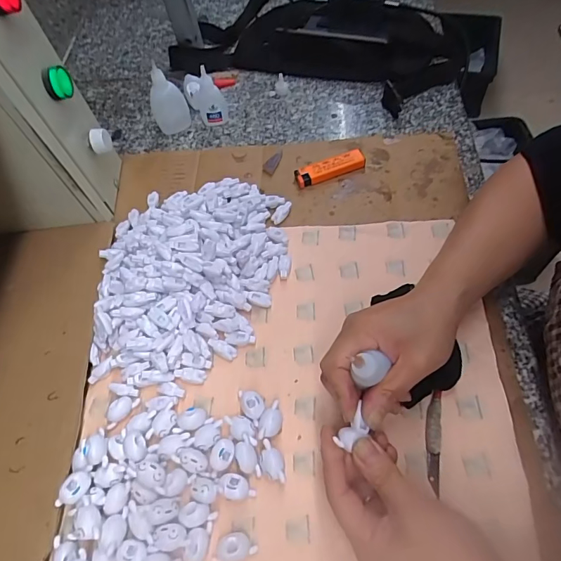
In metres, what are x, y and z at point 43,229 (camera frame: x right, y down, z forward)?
(-0.261, -0.056, 0.465)

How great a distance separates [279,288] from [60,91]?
270 mm

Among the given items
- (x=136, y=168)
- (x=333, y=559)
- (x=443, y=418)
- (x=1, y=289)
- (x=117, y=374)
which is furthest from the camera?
(x=136, y=168)

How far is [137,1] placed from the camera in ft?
2.267

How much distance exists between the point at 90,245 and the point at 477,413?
1.322ft

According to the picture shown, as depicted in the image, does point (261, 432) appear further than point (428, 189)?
No

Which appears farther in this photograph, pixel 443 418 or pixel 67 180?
pixel 67 180

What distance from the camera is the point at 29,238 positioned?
46.6cm

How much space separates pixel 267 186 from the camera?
0.488 meters

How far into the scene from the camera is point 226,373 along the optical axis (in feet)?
1.249

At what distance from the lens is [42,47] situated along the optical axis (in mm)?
373

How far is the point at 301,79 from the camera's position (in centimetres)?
56.8

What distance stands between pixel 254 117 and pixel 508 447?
1.515 feet

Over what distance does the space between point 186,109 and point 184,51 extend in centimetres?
9.7

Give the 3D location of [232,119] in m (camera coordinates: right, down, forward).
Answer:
(-0.063, -0.211, 0.554)

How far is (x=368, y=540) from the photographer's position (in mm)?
258

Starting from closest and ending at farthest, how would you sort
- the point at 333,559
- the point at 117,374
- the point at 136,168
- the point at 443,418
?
the point at 333,559
the point at 443,418
the point at 117,374
the point at 136,168

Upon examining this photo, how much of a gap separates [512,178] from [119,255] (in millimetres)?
374

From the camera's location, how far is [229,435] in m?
0.350

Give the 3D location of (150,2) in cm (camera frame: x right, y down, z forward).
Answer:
(-21.6, -46.1, 70.1)

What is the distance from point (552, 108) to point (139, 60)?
1311mm

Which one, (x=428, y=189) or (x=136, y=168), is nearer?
(x=428, y=189)

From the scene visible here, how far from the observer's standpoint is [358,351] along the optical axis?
28.4 centimetres
